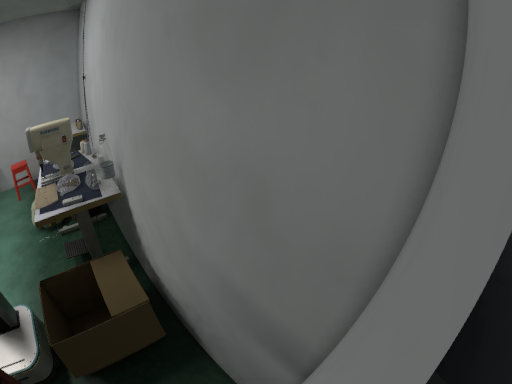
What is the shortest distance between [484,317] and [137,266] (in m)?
2.027

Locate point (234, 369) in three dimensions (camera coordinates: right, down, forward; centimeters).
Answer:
(-10.4, 86.1, 92.2)

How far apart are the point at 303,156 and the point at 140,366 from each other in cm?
147.2

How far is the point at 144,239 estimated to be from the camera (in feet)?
4.139

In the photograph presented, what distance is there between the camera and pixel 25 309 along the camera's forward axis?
0.843m

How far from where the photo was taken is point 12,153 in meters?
2.231

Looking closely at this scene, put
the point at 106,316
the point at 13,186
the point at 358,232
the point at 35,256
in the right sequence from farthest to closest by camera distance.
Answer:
the point at 13,186 > the point at 35,256 > the point at 106,316 > the point at 358,232

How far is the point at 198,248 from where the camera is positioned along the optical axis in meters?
0.688

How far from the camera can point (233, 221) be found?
19.72 inches

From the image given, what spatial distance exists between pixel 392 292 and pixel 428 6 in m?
0.267

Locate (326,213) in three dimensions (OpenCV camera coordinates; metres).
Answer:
(0.100, 0.030, 0.324)

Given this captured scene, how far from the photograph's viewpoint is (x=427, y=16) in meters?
0.148

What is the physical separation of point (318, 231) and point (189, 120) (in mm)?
374

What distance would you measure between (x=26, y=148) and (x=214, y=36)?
4.056 m

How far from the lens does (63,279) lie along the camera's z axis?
1.029 meters

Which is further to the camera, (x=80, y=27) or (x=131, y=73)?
(x=80, y=27)

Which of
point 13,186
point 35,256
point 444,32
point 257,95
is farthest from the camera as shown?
point 13,186

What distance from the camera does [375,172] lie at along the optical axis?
0.835 feet

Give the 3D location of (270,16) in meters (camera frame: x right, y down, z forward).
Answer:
(0.021, -0.257, 0.281)

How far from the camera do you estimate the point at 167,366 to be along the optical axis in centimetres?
104.9

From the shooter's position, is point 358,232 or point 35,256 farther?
point 35,256

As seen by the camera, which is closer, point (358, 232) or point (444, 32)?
point (444, 32)

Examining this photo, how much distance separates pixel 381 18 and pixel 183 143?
50.0 centimetres
